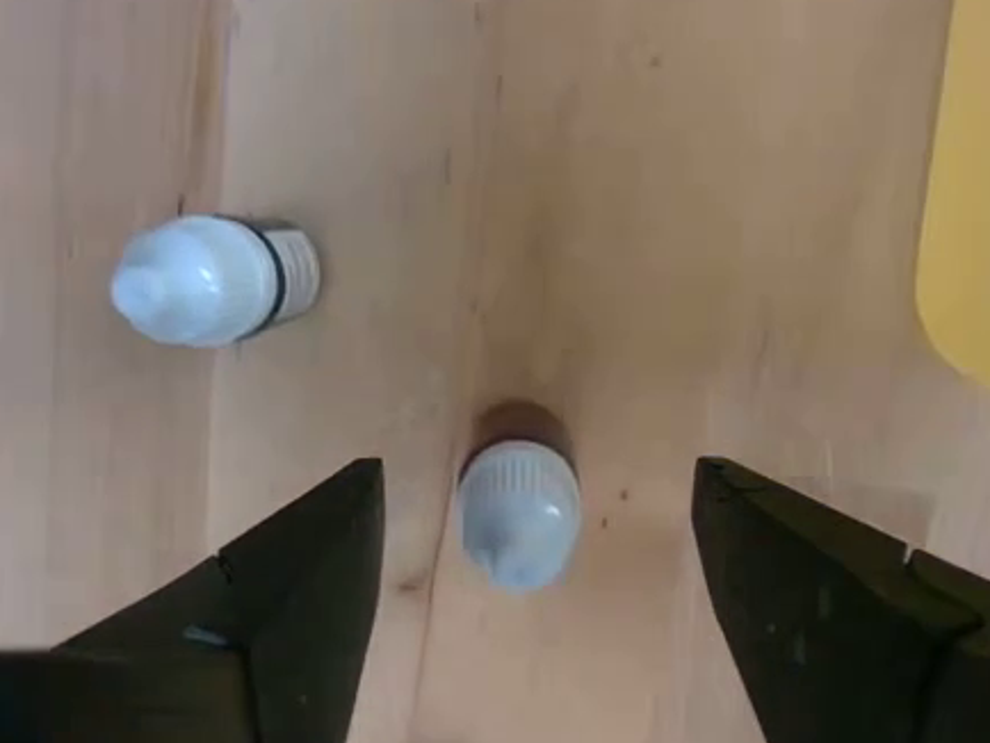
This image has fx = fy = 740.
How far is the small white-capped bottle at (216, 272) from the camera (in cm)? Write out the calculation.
Real size ≈ 1.7 cm
Opposite edges: (216, 217), (216, 345)
Size in pixels = 345 - 217 = 128 px
Depth = focal length · real size / size in pixels = 740 · 1.7 / 128 = 9.8 cm
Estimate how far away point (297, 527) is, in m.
0.081
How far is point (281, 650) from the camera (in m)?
0.064
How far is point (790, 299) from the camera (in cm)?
12.8
